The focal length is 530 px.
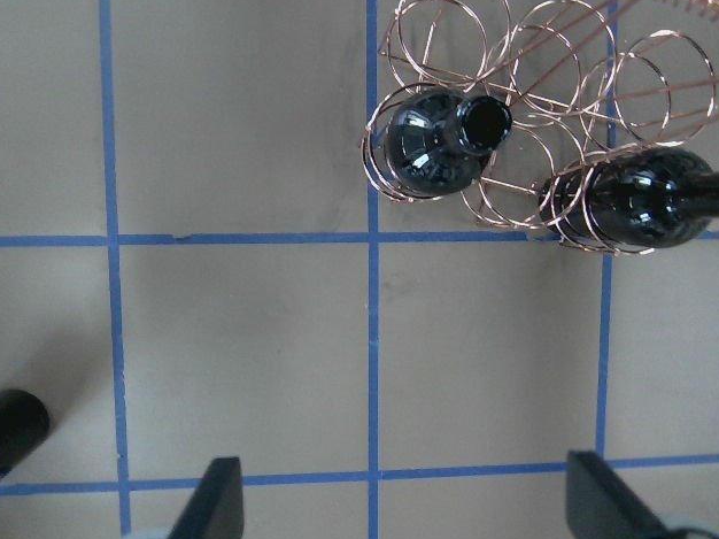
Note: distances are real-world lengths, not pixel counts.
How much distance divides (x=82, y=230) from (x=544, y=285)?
448 mm

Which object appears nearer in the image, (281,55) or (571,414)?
(281,55)

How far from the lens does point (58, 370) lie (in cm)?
50.7

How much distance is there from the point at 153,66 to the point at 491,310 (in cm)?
39.4

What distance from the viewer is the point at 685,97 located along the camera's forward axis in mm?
527

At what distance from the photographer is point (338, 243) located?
1.689ft

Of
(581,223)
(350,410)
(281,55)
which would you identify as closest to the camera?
(581,223)

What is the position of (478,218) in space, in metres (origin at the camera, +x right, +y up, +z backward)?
(0.116, 0.049, -0.522)

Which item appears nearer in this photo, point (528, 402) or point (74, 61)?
point (74, 61)

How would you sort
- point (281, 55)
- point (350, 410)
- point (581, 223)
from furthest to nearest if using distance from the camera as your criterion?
point (350, 410) → point (281, 55) → point (581, 223)

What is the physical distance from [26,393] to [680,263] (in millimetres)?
655

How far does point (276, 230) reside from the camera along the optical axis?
50.9 cm

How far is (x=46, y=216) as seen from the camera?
0.49 metres

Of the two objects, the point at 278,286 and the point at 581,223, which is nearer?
the point at 581,223

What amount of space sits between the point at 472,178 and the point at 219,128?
10.05 inches

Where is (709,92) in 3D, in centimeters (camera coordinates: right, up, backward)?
(34.9, 17.7, -52.9)

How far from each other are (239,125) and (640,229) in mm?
349

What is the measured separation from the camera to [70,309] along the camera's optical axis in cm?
50.2

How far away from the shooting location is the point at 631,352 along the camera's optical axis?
0.55 metres

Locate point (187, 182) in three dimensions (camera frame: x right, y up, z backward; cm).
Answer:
(-16.0, 8.1, -49.8)

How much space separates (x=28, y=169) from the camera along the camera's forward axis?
486 mm

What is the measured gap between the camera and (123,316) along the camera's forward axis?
506 millimetres

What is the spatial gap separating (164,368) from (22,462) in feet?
0.54
